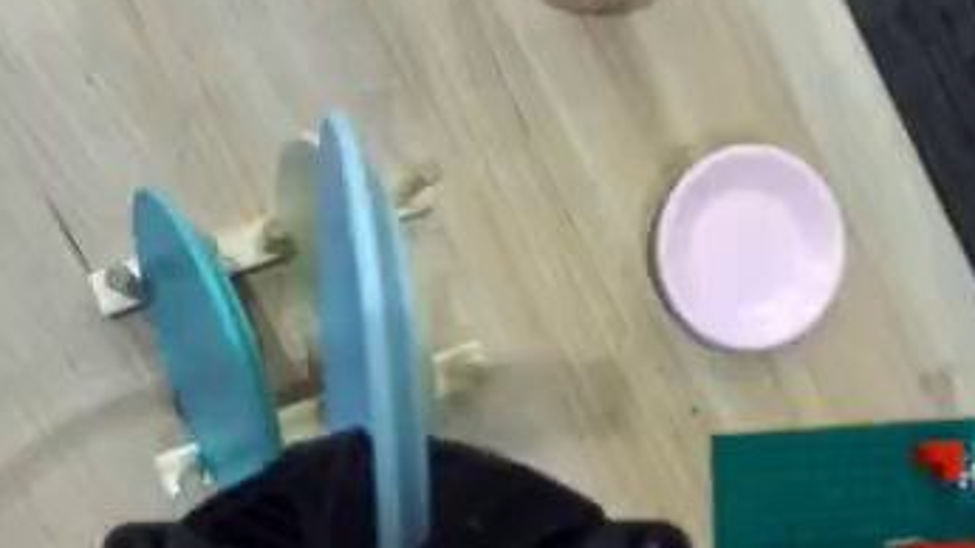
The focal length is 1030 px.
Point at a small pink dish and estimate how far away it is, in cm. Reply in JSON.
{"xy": [750, 249], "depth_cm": 41.0}
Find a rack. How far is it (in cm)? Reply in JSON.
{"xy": [450, 368], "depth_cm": 38.6}
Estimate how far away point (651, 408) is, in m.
0.414
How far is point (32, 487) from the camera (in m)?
0.373
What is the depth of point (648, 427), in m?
0.414
